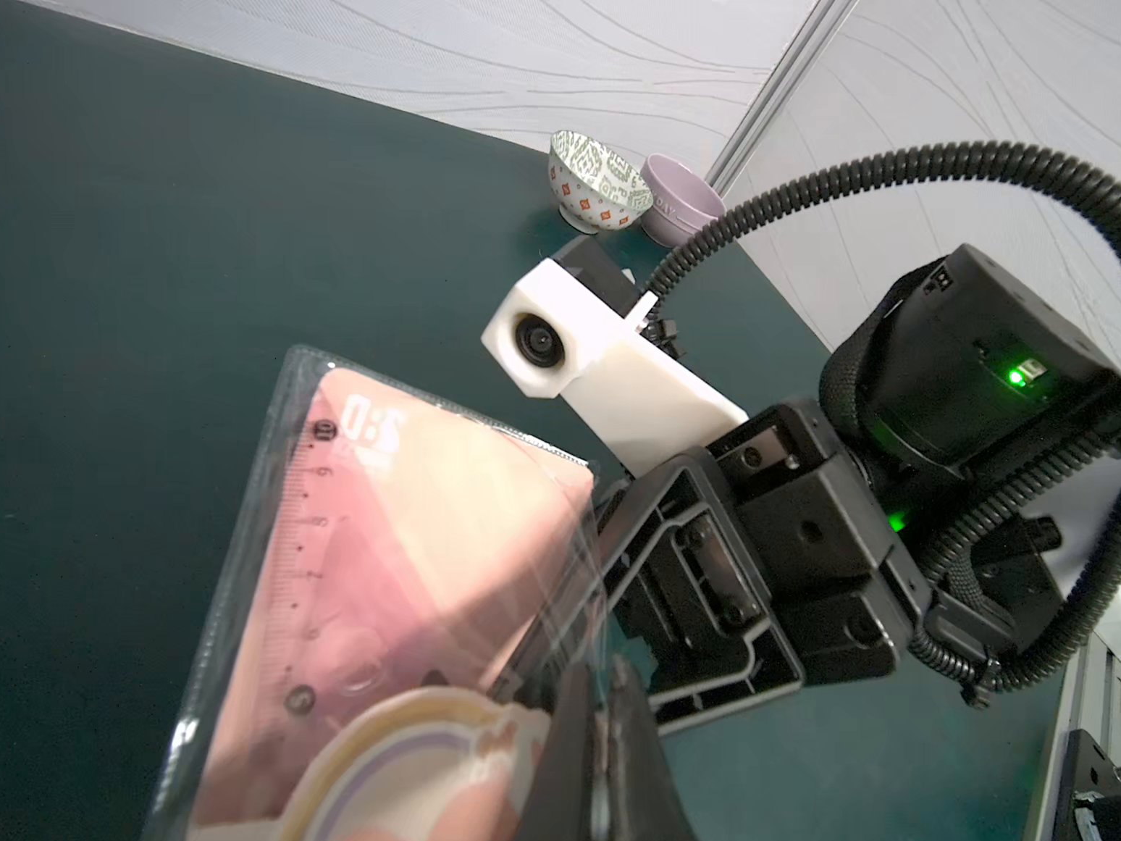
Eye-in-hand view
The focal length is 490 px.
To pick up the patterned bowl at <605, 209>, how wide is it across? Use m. I'd estimate 0.106 m.
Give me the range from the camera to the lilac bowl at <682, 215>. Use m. It's 0.536 m away.
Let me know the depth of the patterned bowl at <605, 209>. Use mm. The patterned bowl at <605, 209> sits about 469 mm away.
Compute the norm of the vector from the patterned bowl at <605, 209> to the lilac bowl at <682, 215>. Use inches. 4.4 in
